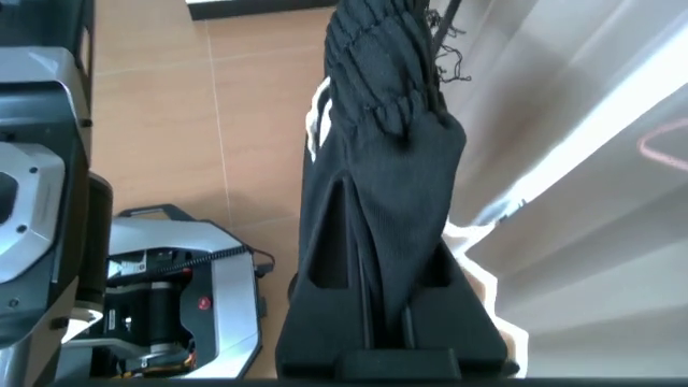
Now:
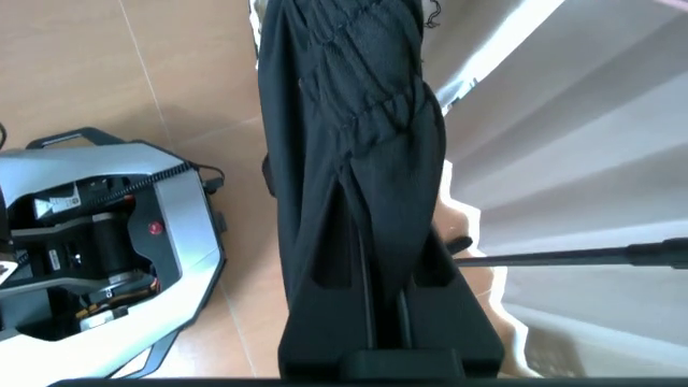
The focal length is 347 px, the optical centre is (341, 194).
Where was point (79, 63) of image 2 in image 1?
[173, 151]
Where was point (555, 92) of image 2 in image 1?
[605, 221]
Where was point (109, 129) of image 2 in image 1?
[184, 207]
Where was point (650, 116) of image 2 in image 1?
out of view
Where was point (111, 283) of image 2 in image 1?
[151, 352]
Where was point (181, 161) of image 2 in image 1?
[239, 244]
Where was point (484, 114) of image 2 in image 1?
[532, 233]
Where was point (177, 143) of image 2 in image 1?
[237, 227]
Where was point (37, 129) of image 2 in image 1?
[129, 201]
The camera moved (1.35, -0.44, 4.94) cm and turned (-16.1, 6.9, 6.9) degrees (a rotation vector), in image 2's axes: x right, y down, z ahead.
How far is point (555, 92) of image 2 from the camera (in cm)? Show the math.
Match in image 1: (605, 221)
Lens distortion: small
Without the rotation = (605, 221) rotated by (16.1, -6.9, -6.9) degrees = (546, 96)
Parallax in x = 546 - 555 = -9 px, too small to triangulate
Depth by eye ≈ 71.8 cm
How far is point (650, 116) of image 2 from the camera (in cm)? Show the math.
Match in image 1: out of view, so can't triangulate
Depth by eye ≈ 56.5 cm
